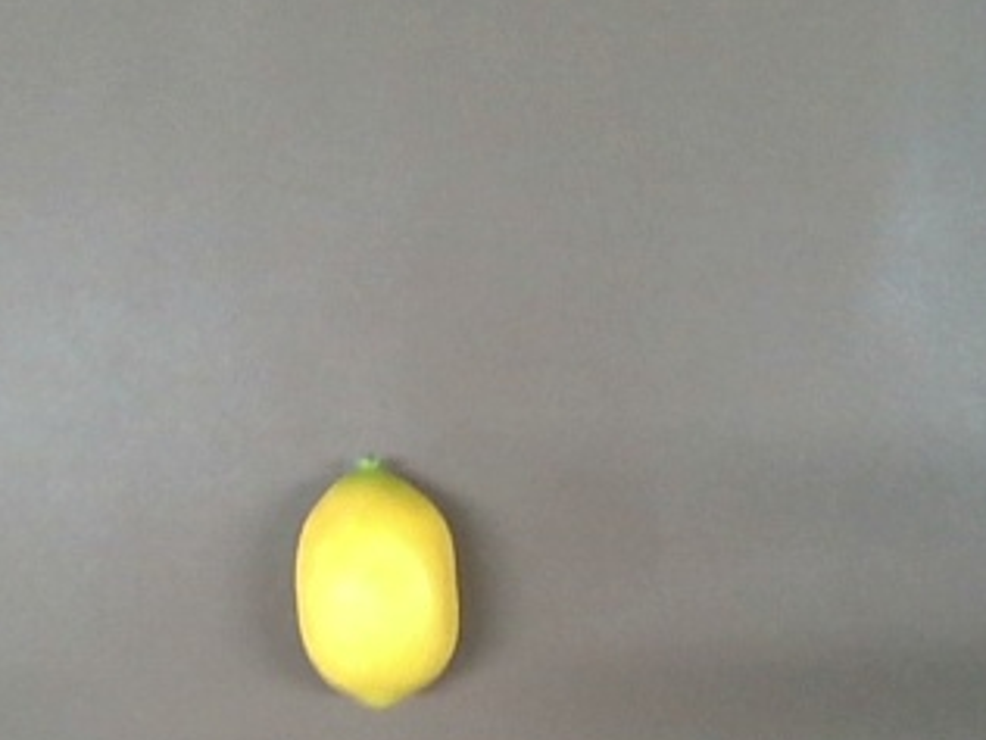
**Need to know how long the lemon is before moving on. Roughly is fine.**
93 mm

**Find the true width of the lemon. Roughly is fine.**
58 mm

